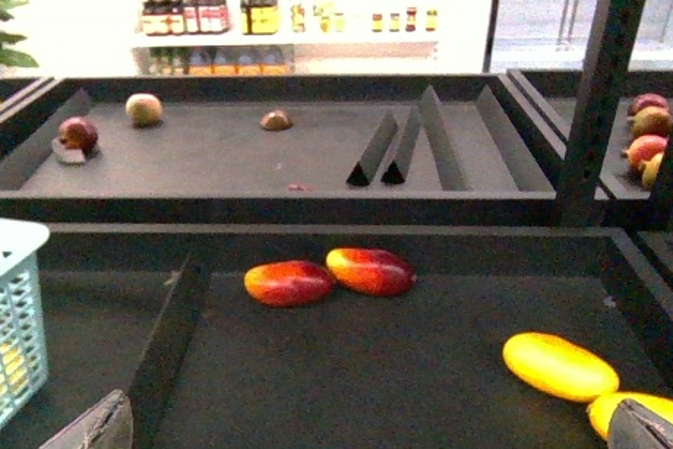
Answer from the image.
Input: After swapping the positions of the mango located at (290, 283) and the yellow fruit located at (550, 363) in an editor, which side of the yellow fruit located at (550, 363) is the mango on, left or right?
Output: right
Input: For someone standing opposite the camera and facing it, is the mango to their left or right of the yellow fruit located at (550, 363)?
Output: right
